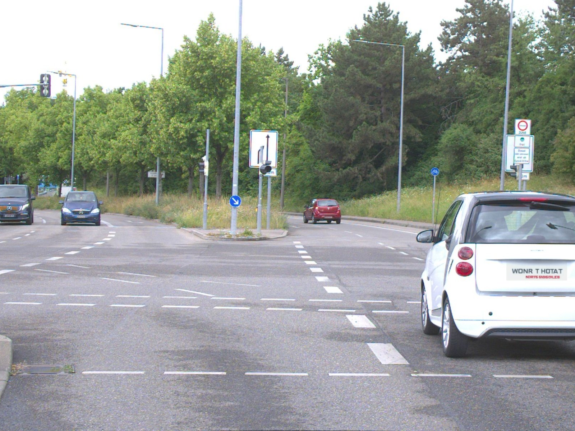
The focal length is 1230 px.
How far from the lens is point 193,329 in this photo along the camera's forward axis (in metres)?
13.6

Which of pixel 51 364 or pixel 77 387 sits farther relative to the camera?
pixel 51 364

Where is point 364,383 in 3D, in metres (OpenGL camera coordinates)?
(0.63, -1.35, -9.98)

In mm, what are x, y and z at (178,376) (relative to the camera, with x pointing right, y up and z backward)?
(-902, -1326, -10202)

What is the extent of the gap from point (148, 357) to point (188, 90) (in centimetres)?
5082

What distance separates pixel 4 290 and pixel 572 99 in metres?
64.8

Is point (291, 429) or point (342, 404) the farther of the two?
point (342, 404)

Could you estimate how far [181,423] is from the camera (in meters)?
8.10

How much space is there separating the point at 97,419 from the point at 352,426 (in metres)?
1.71

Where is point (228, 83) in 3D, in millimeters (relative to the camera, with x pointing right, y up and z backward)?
(-3025, 6666, -62546)

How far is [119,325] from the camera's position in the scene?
1391 cm

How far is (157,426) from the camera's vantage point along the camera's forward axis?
8.01m

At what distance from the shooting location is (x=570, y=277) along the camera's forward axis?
35.2 ft

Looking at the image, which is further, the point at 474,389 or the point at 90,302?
the point at 90,302

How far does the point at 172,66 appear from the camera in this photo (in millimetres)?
72694

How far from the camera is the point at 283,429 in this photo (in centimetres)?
800

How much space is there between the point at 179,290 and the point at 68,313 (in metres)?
4.46

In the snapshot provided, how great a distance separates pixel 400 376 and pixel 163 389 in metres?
2.05

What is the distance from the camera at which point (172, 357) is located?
11231 mm

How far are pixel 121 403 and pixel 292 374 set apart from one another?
6.55 ft

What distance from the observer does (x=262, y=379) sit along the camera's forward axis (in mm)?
10056

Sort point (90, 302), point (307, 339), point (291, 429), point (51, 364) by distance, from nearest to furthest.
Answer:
point (291, 429)
point (51, 364)
point (307, 339)
point (90, 302)

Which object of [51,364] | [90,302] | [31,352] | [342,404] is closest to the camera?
[342,404]
